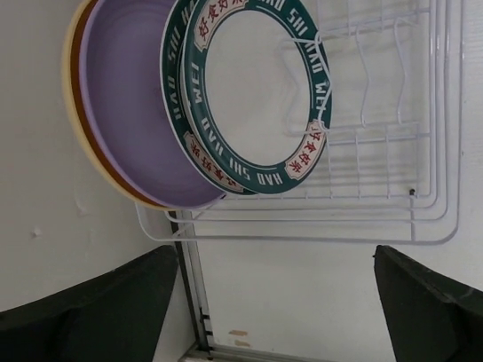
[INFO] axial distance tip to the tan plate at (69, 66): 145 mm.
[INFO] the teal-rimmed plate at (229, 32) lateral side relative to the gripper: Left.
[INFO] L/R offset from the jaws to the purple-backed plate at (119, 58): 126 mm to the left.
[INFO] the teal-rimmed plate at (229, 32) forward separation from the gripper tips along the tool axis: 202 mm.
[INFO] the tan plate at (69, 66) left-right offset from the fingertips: 142 mm to the left.
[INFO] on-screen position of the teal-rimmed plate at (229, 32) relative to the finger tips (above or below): Above.
